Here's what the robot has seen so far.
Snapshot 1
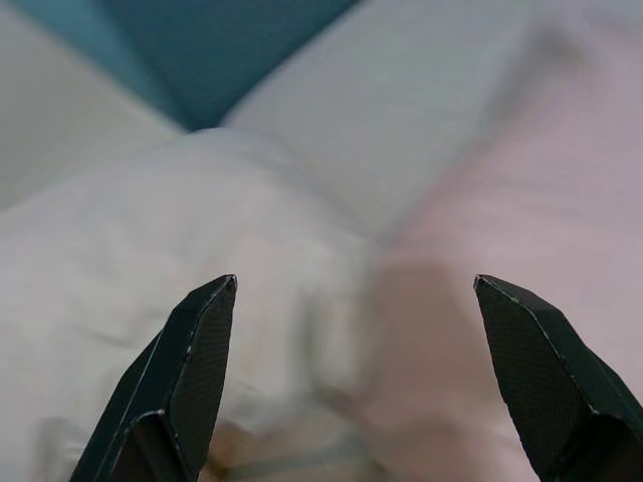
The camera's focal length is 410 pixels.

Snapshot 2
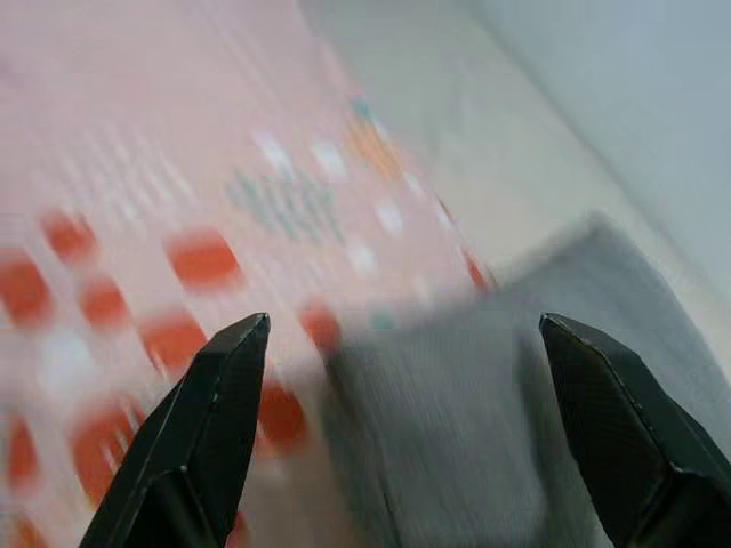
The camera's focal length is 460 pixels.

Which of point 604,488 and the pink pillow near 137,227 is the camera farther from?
pink pillow near 137,227
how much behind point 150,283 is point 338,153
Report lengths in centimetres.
8.7
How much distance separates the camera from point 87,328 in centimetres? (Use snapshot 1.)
21.2
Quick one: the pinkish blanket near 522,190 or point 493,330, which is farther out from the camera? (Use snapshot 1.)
pinkish blanket near 522,190
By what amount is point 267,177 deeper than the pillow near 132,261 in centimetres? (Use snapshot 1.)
5.9
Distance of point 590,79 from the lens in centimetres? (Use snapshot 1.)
24.6
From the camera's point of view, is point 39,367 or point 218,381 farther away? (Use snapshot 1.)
point 39,367
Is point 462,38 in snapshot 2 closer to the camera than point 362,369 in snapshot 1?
No
